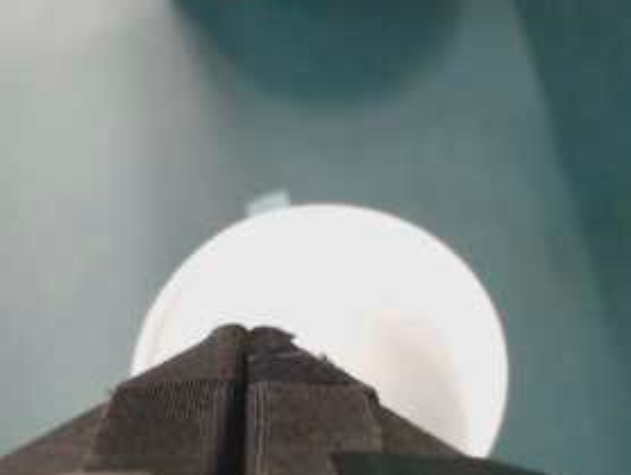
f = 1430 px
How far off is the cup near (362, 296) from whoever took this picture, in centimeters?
about 32.7 centimeters
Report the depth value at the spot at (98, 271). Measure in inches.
about 15.6 inches
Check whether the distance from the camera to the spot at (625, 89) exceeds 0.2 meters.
yes
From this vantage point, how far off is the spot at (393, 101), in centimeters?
about 40.8 centimeters
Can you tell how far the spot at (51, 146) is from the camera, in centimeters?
about 42.1 centimeters
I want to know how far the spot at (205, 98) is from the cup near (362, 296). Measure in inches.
about 4.6 inches
